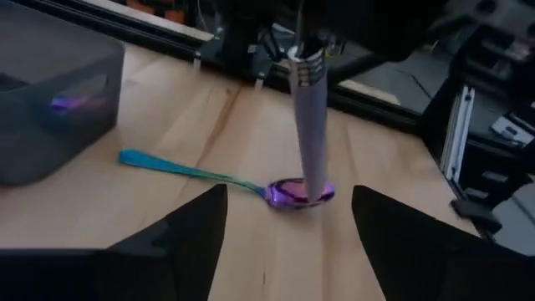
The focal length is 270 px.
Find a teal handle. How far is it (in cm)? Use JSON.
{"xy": [132, 157], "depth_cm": 24.8}
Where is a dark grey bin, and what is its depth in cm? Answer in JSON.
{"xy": [60, 59], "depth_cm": 28.1}
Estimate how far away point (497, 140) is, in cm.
47.1
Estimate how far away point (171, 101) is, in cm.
34.0
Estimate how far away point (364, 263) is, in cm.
22.9
